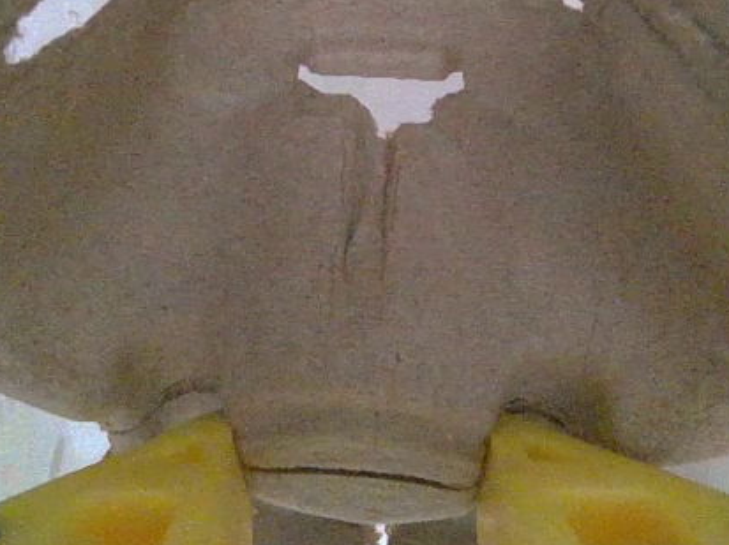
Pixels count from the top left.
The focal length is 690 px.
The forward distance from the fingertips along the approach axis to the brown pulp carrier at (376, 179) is 1.8 cm.
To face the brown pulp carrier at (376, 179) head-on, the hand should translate 0.1 cm to the right and 3.2 cm up.
